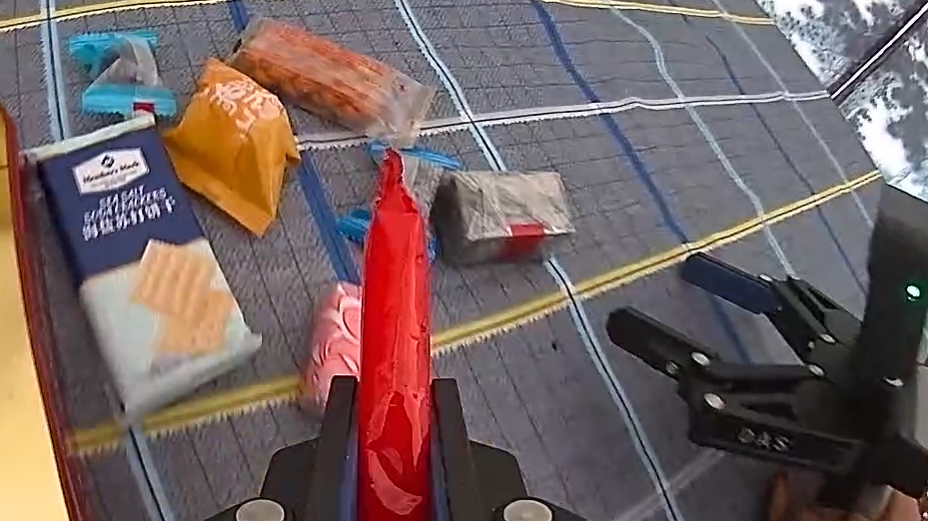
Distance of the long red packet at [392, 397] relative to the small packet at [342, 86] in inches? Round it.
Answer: 8 inches.
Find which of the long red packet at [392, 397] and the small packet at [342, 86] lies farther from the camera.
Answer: The small packet.
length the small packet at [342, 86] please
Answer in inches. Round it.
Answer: 4 inches.
